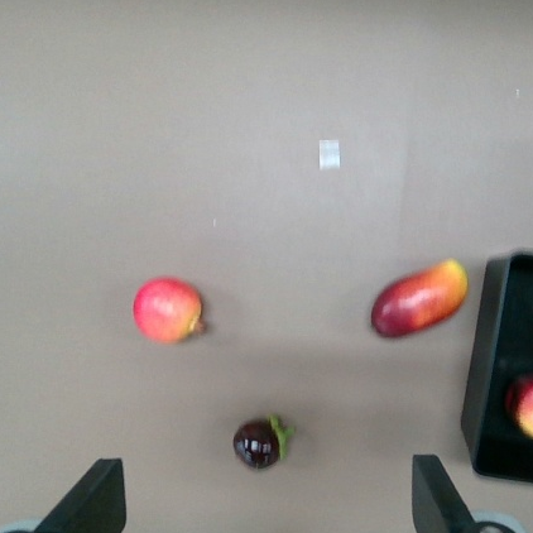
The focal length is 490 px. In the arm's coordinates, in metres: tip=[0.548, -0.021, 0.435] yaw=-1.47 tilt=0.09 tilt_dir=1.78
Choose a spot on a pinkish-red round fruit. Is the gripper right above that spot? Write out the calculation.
Pinkish-red round fruit: at (167, 308)
Where the gripper would land: (327, 298)
Offset right in the picture ≈ -0.178 m
Offset up in the picture ≈ -0.002 m
Picture right, in the arm's axes = (cos(yaw), sin(yaw)) = (cos(-1.47), sin(-1.47)) = (0.101, -0.995)
Picture up, in the arm's axes = (-sin(yaw), cos(yaw)) = (0.995, 0.101)
Move = offset right × picture right + offset up × picture up = -0.178 × (0.101, -0.995) + (-0.002) × (0.995, 0.101) = (-0.020, 0.177) m
Target = tip + move = (0.548, -0.021) + (-0.020, 0.177) = (0.528, 0.156) m
Distance to move = √((-0.020)² + 0.177²) = 0.178 m
Lined up (within 0.02 m)? 0.178 ≥ 0.02, so no
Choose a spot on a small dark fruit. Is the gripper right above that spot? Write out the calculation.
Small dark fruit: at (260, 438)
Where the gripper would land: (327, 298)
Offset right in the picture ≈ -0.078 m
Offset up in the picture ≈ -0.159 m
Picture right, in the arm's axes = (cos(yaw), sin(yaw)) = (cos(-1.47), sin(-1.47)) = (0.101, -0.995)
Picture up, in the arm's axes = (-sin(yaw), cos(yaw)) = (0.995, 0.101)
Move = offset right × picture right + offset up × picture up = -0.078 × (0.101, -0.995) + (-0.159) × (0.995, 0.101) = (-0.166, 0.062) m
Target = tip + move = (0.548, -0.021) + (-0.166, 0.062) = (0.382, 0.041) m
Distance to move = √((-0.166)² + 0.062²) = 0.177 m
Lined up (within 0.02 m)? 0.177 ≥ 0.02, so no
